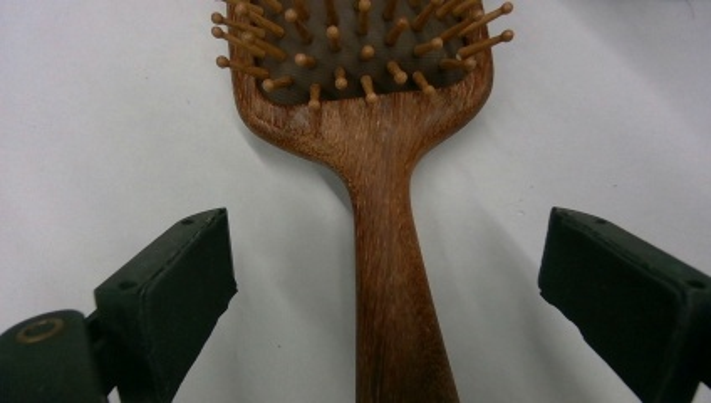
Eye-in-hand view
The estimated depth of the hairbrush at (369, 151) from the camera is 10.6 centimetres.
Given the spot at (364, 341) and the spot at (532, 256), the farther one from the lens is the spot at (532, 256).
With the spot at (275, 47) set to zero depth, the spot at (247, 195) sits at 2.7 centimetres.
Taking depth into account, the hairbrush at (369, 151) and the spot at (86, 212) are 9.5 centimetres apart.
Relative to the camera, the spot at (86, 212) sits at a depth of 11.9 centimetres.
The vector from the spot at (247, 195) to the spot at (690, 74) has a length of 16.0 centimetres.
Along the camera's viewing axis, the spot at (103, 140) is 12.4 centimetres out.
